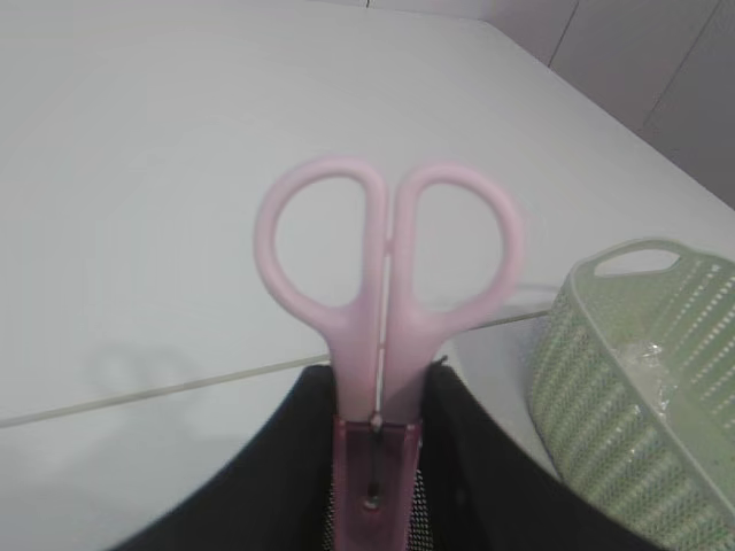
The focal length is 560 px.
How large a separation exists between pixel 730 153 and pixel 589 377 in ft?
3.193

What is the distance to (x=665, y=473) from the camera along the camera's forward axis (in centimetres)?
23.3

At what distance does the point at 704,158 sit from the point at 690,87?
135mm

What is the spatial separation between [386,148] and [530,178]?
14.6cm

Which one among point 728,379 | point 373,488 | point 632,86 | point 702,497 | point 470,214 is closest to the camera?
point 373,488

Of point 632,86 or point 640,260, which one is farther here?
point 632,86

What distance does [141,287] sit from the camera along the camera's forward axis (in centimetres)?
33.4

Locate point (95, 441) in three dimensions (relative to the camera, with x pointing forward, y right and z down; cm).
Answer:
(26.0, -12.4, 8.4)

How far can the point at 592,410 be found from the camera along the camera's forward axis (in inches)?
10.64

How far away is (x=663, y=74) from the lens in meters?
1.060

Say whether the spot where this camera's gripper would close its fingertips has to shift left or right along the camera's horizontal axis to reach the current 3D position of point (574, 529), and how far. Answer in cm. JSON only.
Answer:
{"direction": "right", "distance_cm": 2.1}

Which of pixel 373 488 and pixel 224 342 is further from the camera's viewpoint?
pixel 224 342

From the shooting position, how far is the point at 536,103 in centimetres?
70.6

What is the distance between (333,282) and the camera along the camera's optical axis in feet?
1.231

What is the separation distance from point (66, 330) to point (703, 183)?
113.9 centimetres

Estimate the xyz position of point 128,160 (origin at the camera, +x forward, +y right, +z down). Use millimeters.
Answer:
(424, -179, -72)

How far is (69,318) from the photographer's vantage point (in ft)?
1.004

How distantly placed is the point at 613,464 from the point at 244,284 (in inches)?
8.93

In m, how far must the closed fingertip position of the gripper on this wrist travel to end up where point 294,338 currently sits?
0.218

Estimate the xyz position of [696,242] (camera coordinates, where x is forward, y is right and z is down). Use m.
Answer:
(0.536, 0.309, -0.013)

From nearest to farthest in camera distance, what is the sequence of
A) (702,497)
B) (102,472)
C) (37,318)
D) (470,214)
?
(702,497) < (102,472) < (37,318) < (470,214)

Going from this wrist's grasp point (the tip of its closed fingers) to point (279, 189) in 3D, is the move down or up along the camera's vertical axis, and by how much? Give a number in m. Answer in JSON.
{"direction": "up", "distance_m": 0.044}

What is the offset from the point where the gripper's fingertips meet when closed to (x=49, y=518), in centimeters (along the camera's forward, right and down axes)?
(11.1, -13.2, 7.5)

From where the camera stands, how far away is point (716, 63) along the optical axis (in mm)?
1007

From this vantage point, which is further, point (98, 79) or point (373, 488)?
point (98, 79)

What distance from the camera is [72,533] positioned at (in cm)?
22.9

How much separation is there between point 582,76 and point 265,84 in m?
0.681
